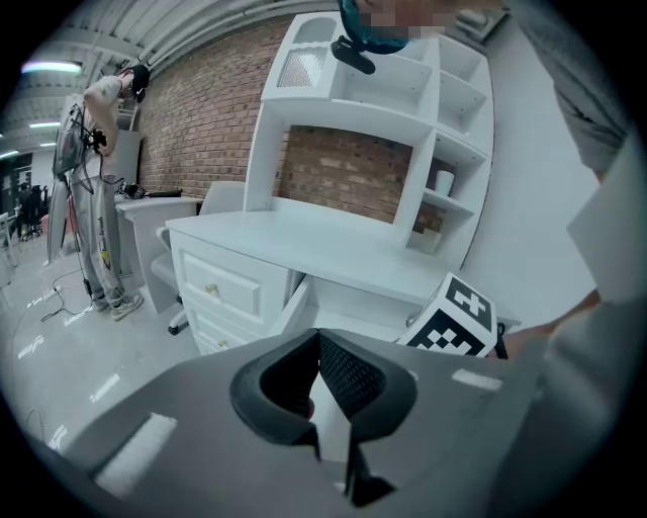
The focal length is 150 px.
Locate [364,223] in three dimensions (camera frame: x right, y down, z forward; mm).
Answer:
(239, -185, 779)

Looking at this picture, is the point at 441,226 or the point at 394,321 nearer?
the point at 394,321

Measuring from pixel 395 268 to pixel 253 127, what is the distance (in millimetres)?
1178

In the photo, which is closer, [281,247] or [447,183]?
[281,247]

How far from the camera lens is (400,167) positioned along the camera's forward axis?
72.0cm

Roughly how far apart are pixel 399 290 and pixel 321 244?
227mm

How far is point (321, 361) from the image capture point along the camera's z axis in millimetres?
98

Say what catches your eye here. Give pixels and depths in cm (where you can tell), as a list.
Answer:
- shelved hutch (445,152): 49.3 cm
- white desk (334,248): 38.6 cm
- person (101,202)

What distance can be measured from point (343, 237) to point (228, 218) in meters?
0.414

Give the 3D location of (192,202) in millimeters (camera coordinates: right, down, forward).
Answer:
(-909, -397, 879)

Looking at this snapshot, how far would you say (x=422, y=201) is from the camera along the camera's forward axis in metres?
0.755

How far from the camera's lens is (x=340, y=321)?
335 mm

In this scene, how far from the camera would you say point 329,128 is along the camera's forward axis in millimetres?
722

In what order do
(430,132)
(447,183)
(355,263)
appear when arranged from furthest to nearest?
(447,183), (430,132), (355,263)

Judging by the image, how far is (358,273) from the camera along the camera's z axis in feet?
0.905

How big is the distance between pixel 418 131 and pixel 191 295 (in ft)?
3.377

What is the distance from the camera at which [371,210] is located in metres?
0.833

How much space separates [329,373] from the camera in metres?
0.092
